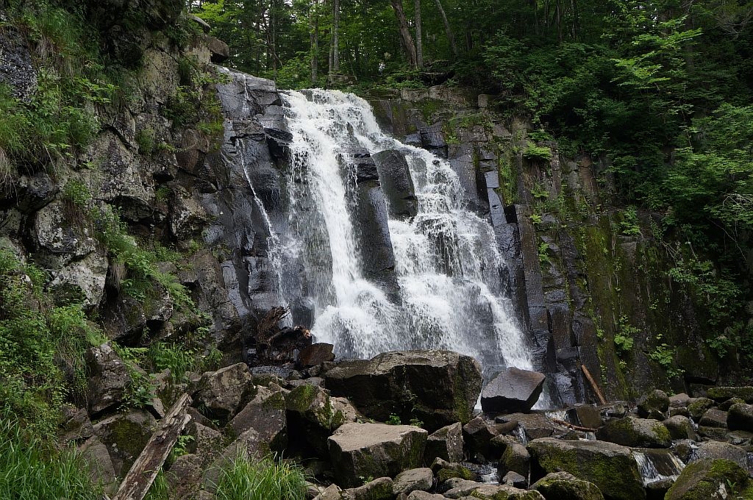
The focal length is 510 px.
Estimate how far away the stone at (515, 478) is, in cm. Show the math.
Edge pixels: (502, 477), (527, 484)
Physical span ≈ 31.5 cm
Span in the image = sqrt((527 - 502)^2 + (484 - 477)^2) = 26 px
Depth = focal length * physical span / span in the image = 510 * 31.5 / 26 = 617.9 cm
